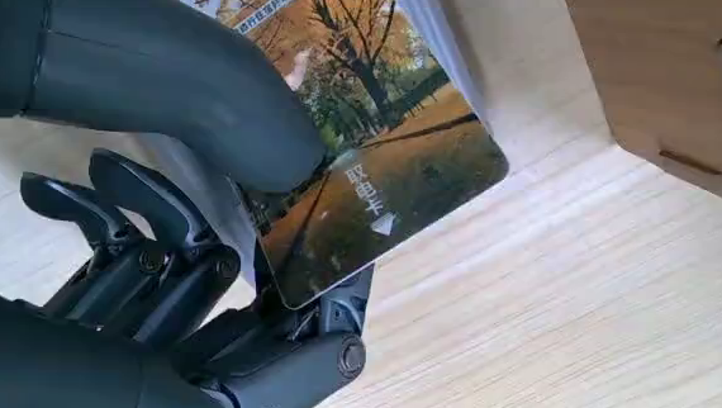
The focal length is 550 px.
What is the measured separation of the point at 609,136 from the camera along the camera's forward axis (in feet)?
0.66

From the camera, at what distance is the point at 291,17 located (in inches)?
5.04

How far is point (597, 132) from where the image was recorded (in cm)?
19.8

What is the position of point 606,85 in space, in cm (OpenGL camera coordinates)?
(7.8, 3.8, -18.5)

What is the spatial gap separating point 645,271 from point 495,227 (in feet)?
0.24

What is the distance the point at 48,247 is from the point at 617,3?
0.625 feet

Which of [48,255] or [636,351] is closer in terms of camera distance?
[48,255]

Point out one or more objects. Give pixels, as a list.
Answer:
- hotel key card [370,142]

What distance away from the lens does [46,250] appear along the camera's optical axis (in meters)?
0.18

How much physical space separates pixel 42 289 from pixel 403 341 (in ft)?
0.45

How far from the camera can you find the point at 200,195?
177 mm

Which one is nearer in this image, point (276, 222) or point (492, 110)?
point (276, 222)

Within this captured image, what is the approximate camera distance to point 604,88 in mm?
185

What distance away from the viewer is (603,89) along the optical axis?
18.7 cm

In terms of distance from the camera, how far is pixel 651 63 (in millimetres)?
155

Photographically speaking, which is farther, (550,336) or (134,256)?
(550,336)

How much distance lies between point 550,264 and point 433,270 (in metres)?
0.05

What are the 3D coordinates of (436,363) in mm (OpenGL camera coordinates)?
(30, -65, -224)
